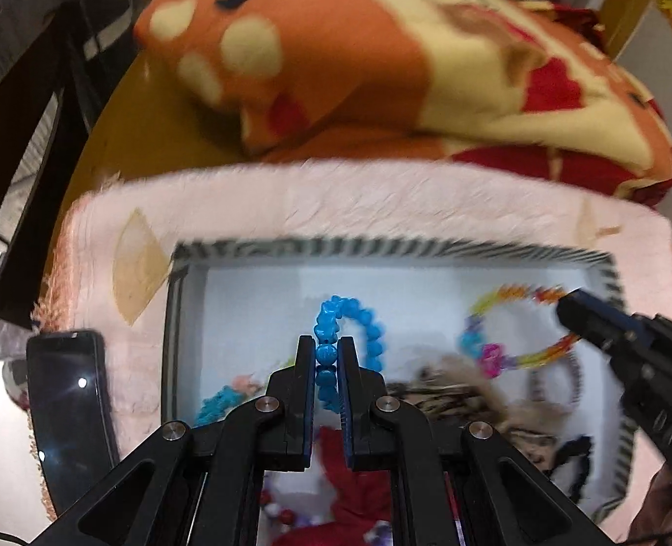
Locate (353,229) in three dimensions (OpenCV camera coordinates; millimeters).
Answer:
(10, -25, 175)

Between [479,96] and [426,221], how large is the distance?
0.09 meters

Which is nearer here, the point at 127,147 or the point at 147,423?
the point at 147,423

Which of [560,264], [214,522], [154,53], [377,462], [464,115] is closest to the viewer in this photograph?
[214,522]

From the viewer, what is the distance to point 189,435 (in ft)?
0.21

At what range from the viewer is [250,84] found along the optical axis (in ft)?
0.44

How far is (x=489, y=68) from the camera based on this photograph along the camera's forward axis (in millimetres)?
139

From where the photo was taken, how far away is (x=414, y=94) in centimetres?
15.0

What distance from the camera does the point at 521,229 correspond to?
0.641ft

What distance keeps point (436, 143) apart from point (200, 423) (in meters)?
0.23

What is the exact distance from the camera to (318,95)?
0.14 metres

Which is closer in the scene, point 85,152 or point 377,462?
point 377,462

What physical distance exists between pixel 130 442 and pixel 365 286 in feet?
0.57

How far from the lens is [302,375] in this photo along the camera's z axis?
0.306 ft

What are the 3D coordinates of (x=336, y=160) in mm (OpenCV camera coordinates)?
(0, -70, 180)

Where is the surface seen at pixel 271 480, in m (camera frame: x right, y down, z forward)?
(-0.034, 0.112, 0.134)

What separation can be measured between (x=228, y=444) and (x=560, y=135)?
289 millimetres

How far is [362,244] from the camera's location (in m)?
0.15

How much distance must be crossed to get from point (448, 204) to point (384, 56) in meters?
0.10

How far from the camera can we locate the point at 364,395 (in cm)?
8.6

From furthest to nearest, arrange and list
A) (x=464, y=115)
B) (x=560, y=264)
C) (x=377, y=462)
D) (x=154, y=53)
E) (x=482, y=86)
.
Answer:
(x=560, y=264) → (x=464, y=115) → (x=482, y=86) → (x=154, y=53) → (x=377, y=462)

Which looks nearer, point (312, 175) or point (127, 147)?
point (312, 175)

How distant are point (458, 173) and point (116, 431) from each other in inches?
10.85
